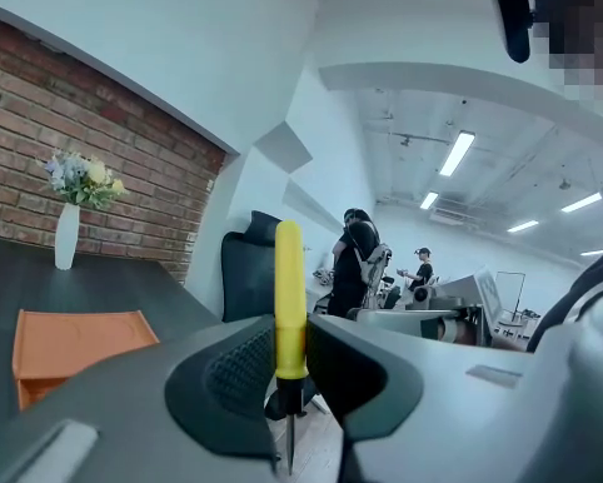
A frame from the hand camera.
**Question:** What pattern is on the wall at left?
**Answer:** Reddish-brown brick

**Question:** How much distance lies between the screwdriver at x=289, y=287 and the spot at x=392, y=174, point to point? In cm, please.
**Answer:** 475.2 cm

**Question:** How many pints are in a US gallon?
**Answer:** There are 8 pints in a US gallon.

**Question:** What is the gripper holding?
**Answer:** A yellow-handled screwdriver

**Question:** How far back from the spot at x=185, y=95 is the spot at x=427, y=242 along the optical axis? In cm, please.
**Answer:** 420.8 cm

**Question:** Which is nearer in depth, the spot at x=267, y=165 or the screwdriver at x=289, y=287?
**Answer:** the screwdriver at x=289, y=287

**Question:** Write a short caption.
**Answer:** A gripper at work in a bright, white-ceilinged workspace with people in the background.

